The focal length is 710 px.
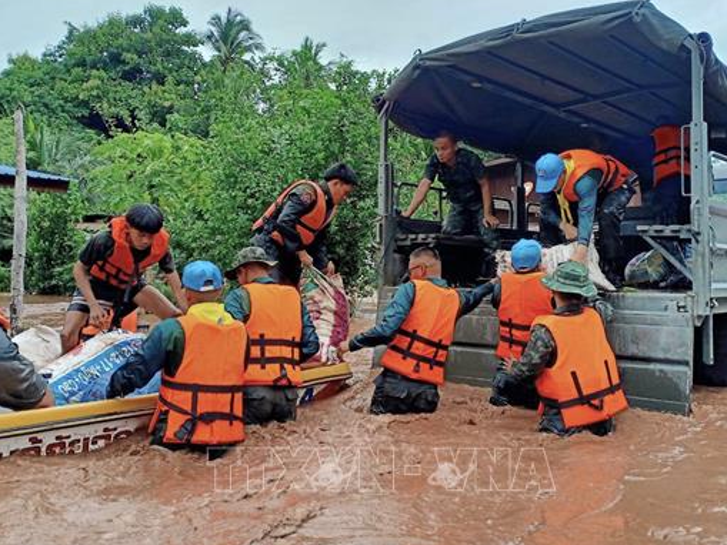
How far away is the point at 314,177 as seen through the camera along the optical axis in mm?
10409

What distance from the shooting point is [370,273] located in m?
11.0

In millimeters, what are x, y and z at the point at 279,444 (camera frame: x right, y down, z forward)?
(-485, 991, 4103)

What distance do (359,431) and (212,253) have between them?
663 cm

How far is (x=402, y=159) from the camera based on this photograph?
1227cm

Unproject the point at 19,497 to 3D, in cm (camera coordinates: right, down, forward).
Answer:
(-136, 89, 285)

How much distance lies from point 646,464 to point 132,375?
286cm

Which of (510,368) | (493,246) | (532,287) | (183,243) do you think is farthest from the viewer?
(183,243)

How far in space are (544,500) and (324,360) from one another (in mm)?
2475

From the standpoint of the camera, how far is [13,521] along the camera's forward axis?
8.47ft

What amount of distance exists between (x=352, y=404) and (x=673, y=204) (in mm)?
3631

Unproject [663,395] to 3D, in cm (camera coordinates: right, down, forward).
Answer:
(208, 86, 486)

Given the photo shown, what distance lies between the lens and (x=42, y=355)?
444 centimetres

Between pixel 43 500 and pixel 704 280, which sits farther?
pixel 704 280

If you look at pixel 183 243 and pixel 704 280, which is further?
pixel 183 243

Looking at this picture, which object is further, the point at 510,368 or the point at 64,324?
the point at 64,324

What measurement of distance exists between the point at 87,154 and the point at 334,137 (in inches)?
200

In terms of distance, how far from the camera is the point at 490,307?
582 centimetres

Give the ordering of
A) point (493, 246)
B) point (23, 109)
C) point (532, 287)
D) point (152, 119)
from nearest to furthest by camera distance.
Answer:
1. point (23, 109)
2. point (532, 287)
3. point (493, 246)
4. point (152, 119)

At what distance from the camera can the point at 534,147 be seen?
8658 mm

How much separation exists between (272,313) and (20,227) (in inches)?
57.7

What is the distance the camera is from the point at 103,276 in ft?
17.0

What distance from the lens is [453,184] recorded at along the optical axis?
6993 millimetres
